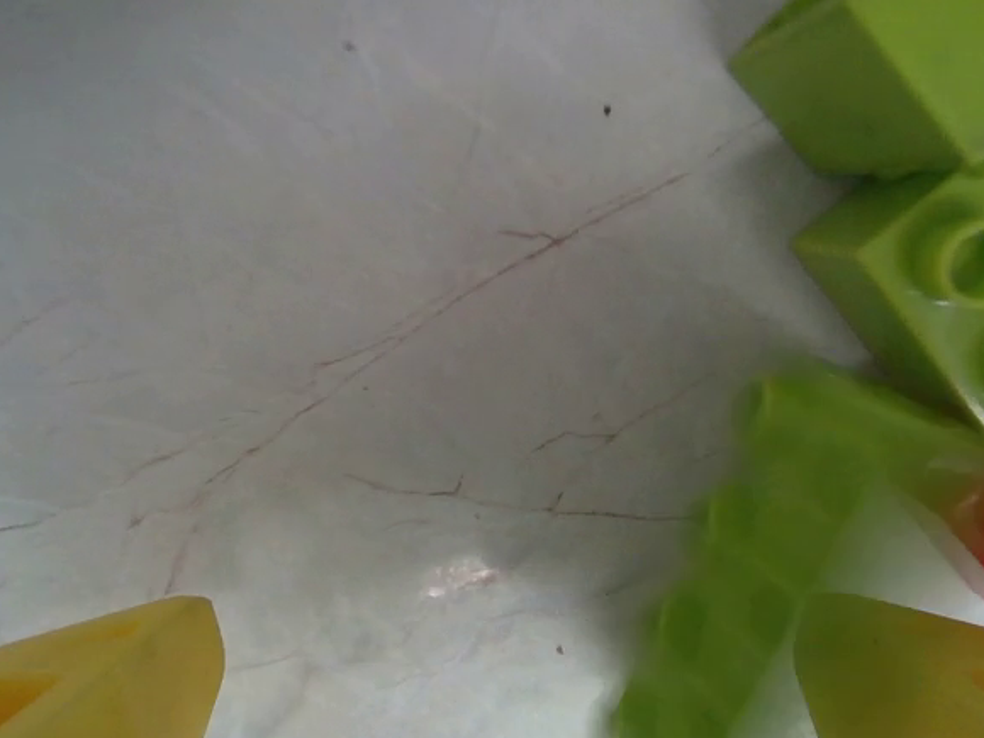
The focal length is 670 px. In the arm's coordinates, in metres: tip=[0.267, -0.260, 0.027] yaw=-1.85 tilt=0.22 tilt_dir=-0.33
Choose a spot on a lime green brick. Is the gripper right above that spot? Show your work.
Lime green brick: at (889, 72)
Where the gripper would land: (505, 588)
Error right in the image ~ 0.034 m
Error up in the image ~ 0.068 m
Image right, in the arm's axes = (cos(yaw), sin(yaw)) = (cos(-1.85), sin(-1.85)) = (-0.276, -0.961)
Image up, in the arm's axes = (-sin(yaw), cos(yaw)) = (0.961, -0.276)
Move = error right * image right + error up * image up = 0.034 * (-0.276, -0.961) + 0.068 * (0.961, -0.276) = (0.056, -0.051) m
New position = tip + move = (0.267, -0.260) + (0.056, -0.051) = (0.323, -0.311) m
Length of the move = sqrt(0.056**2 + (-0.051)**2) = 0.076 m
Lined up (within 0.02 m)? 0.076 >= 0.02, so no
